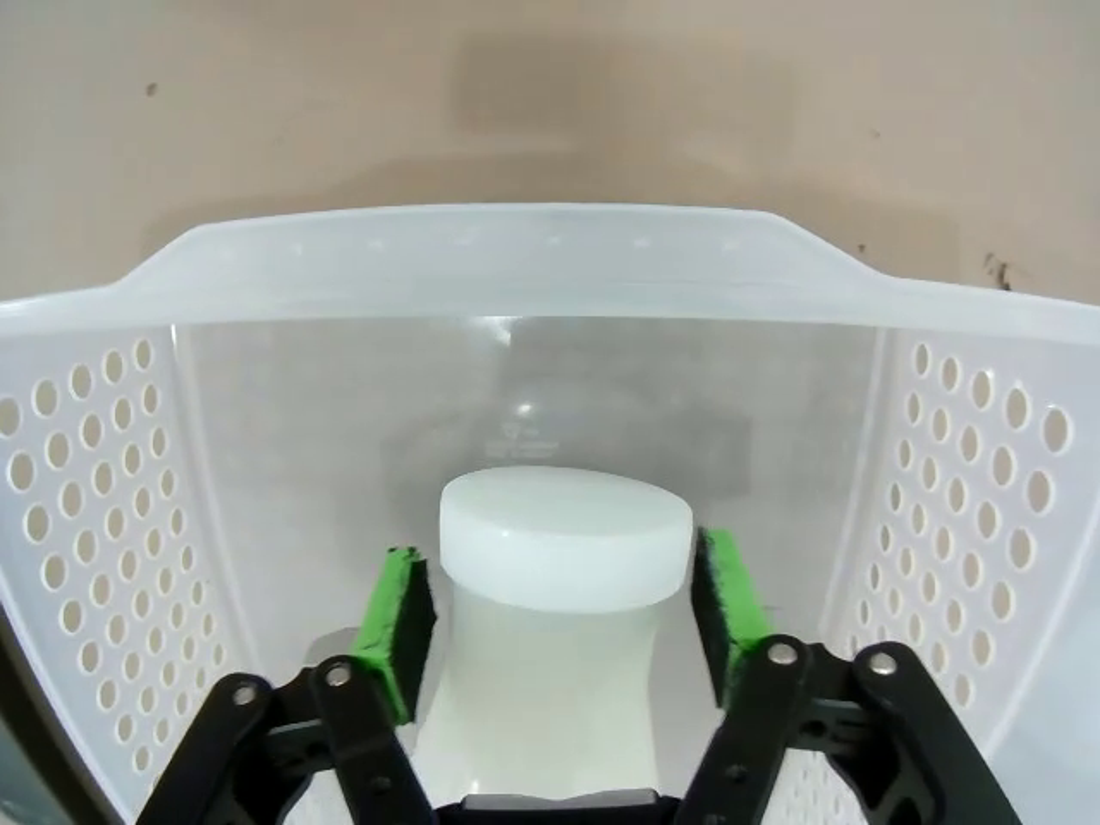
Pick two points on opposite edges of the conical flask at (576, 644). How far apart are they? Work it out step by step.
Physical span ≈ 4.3 cm
Edges: (451, 631), (652, 653)
Span in the image = √((652 - 451)² + (653 - 631)²) = 202 px
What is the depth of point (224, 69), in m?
0.122
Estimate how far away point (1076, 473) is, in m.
0.080
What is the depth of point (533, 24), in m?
0.119
